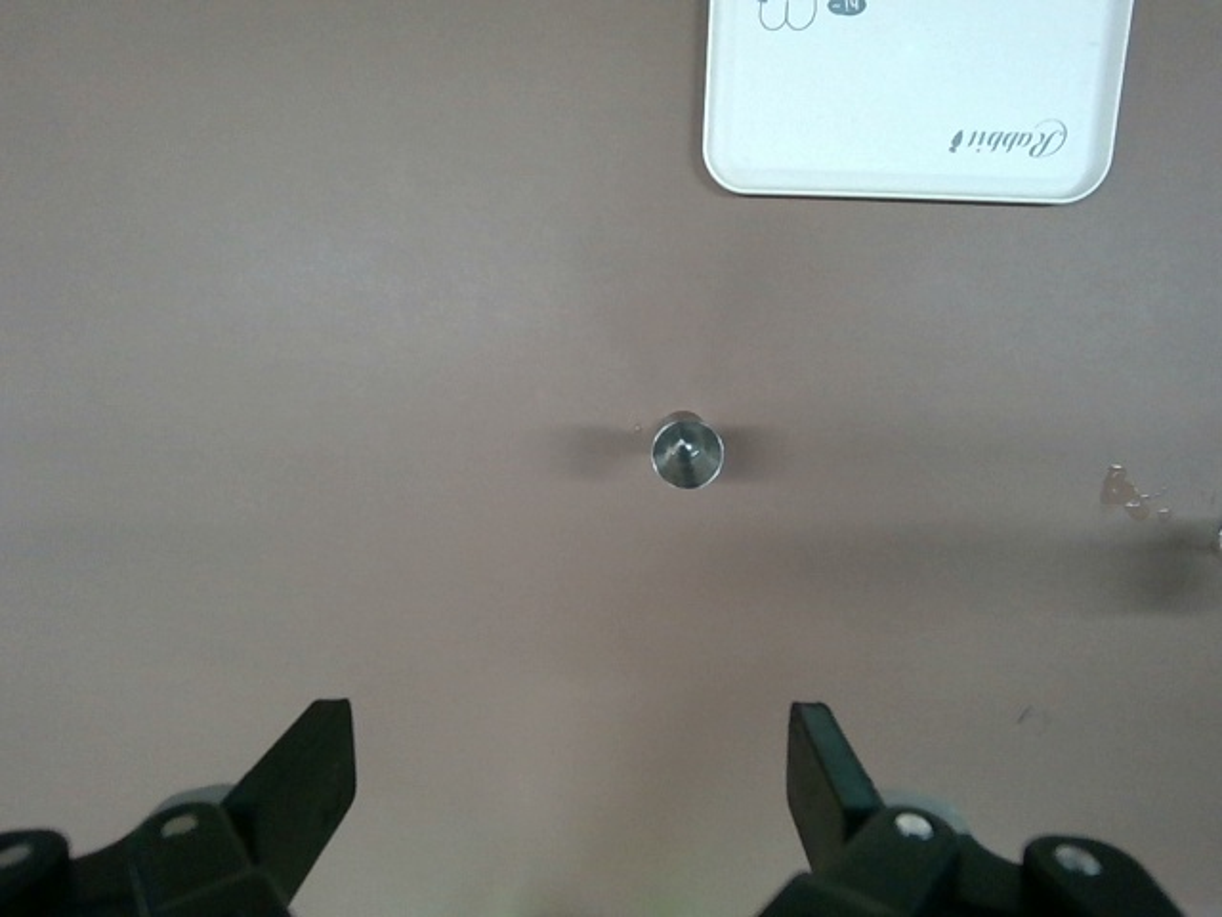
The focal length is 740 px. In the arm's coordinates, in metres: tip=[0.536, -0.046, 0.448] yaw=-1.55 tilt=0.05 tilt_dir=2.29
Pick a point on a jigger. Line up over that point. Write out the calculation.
Jigger: at (686, 453)
Where the gripper would land: (625, 476)
Offset right in the picture ≈ 0.045 m
Offset up in the picture ≈ 0.029 m
Picture right, in the arm's axes = (cos(yaw), sin(yaw)) = (cos(-1.55), sin(-1.55)) = (0.021, -1.000)
Picture up, in the arm's axes = (-sin(yaw), cos(yaw)) = (1.000, 0.021)
Move = offset right × picture right + offset up × picture up = 0.045 × (0.021, -1.000) + 0.029 × (1.000, 0.021) = (0.030, -0.044) m
Target = tip + move = (0.536, -0.046) + (0.030, -0.044) = (0.566, -0.090) m
Length of the move = √(0.030² + (-0.044)²) = 0.053 m
Lined up to begin with (within 0.02 m)? 0.053 ≥ 0.02, so no
